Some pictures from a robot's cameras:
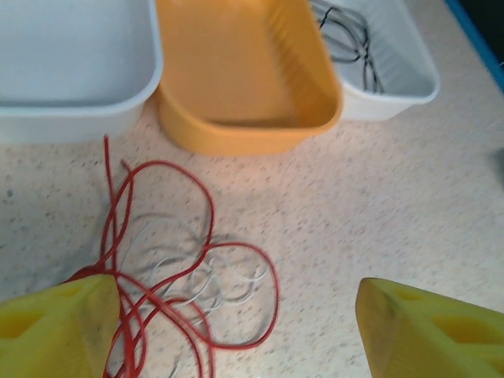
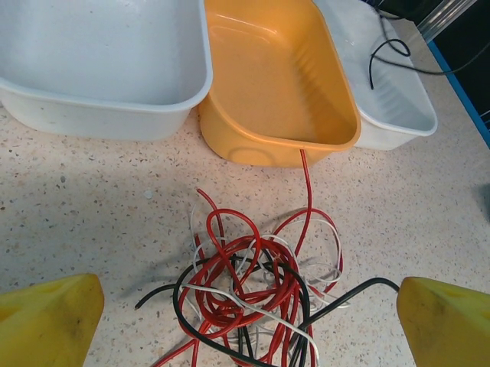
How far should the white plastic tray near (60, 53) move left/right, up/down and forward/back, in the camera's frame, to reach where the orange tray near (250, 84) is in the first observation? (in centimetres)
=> right by 16.8 cm, then down by 1.2 cm, then forward by 6.1 cm
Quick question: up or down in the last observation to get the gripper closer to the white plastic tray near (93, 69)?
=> up
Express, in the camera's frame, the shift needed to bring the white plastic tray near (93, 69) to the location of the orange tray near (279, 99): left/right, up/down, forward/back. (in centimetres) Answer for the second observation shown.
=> right by 18.4 cm, then down by 0.4 cm, then forward by 8.9 cm
